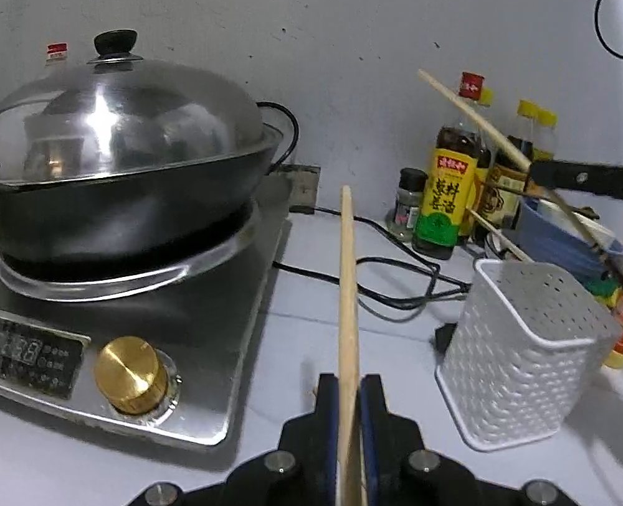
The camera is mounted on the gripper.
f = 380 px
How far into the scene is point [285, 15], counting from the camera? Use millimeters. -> approximately 490mm
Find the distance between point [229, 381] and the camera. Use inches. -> approximately 8.1in
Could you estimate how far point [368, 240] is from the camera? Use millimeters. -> approximately 557mm
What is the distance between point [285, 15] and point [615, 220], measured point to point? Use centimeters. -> approximately 73.0cm
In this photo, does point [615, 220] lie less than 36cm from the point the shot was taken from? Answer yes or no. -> no
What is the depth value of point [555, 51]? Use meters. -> approximately 0.478m
